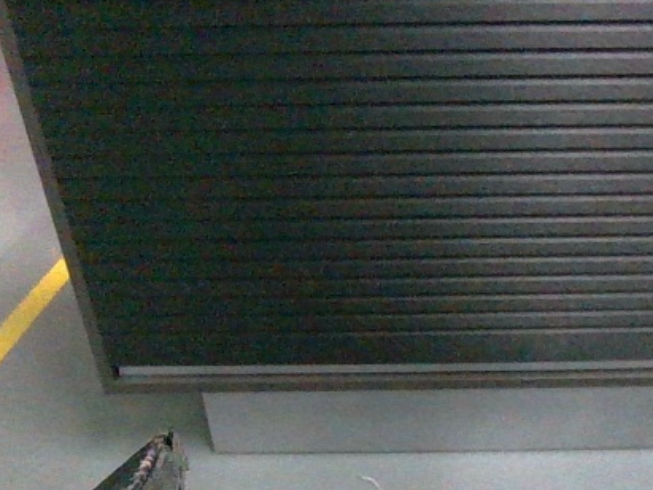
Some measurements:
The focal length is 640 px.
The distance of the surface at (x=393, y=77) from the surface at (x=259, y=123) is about 13cm.
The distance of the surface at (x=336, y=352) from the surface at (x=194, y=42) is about 35cm.
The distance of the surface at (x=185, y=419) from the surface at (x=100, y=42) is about 55cm.
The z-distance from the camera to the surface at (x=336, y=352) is 71cm.
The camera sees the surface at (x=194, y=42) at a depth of 59cm.
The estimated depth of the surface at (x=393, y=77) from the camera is 58cm.
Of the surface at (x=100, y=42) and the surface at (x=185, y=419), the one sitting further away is the surface at (x=185, y=419).
